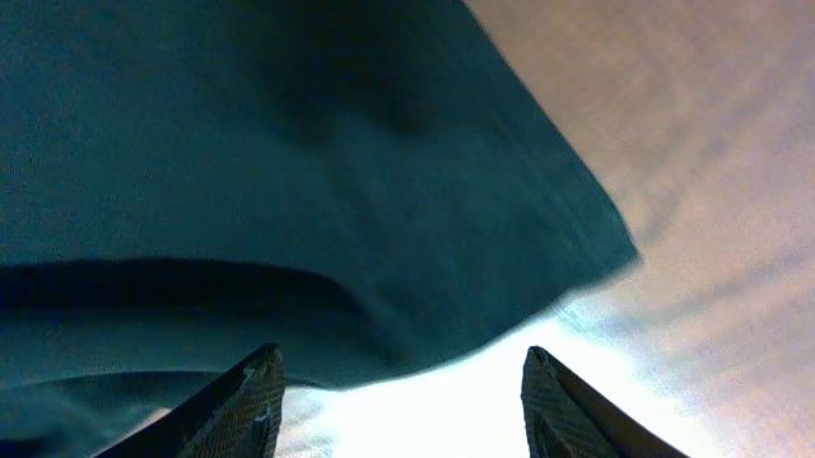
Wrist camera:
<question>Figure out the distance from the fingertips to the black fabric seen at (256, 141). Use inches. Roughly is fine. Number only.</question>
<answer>5</answer>
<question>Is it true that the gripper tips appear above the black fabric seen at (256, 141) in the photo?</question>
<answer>no</answer>
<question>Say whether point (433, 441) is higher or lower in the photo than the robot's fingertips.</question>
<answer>lower</answer>
